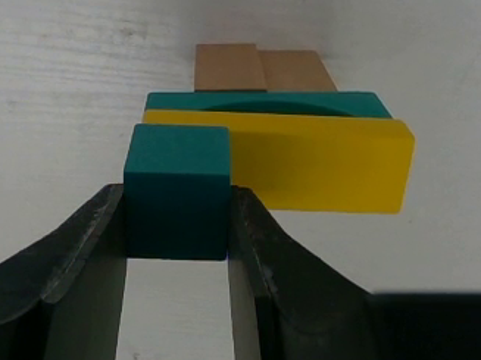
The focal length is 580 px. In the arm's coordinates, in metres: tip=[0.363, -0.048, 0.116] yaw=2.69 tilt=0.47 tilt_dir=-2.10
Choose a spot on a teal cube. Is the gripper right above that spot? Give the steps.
Teal cube: pixel (178, 168)
Going straight down, the gripper lands at: (179, 198)
Gap right in the image ≈ 0.000 m
Gap up in the image ≈ 0.014 m
Image right, in the arm's axes = (cos(yaw), sin(yaw)) = (cos(2.69), sin(2.69)) = (-0.900, 0.436)
Image up, in the arm's axes = (-sin(yaw), cos(yaw)) = (-0.436, -0.900)
Move = gap right · image right + gap up · image up = 0.000 · (-0.900, 0.436) + 0.014 · (-0.436, -0.900) = (-0.006, -0.013) m
New position = tip + move = (0.363, -0.048) + (-0.006, -0.013) = (0.357, -0.061) m
Length of the move = √((-0.006)² + (-0.013)²) = 0.014 m
Lined up (within 0.02 m)? 0.014 < 0.02, so yes
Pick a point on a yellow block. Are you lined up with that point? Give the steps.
Yellow block: pixel (309, 163)
Going straight down, the gripper lands at: (179, 198)
Gap right in the image ≈ 0.035 m
Gap up in the image ≈ 0.005 m
Image right, in the arm's axes = (cos(yaw), sin(yaw)) = (cos(2.69), sin(2.69)) = (-0.900, 0.436)
Image up, in the arm's axes = (-sin(yaw), cos(yaw)) = (-0.436, -0.900)
Move = gap right · image right + gap up · image up = 0.035 · (-0.900, 0.436) + 0.005 · (-0.436, -0.900) = (-0.034, 0.011) m
New position = tip + move = (0.363, -0.048) + (-0.034, 0.011) = (0.329, -0.037) m
Length of the move = √((-0.034)² + 0.011²) = 0.036 m
Lined up (within 0.02 m)? 0.036 ≥ 0.02, so no
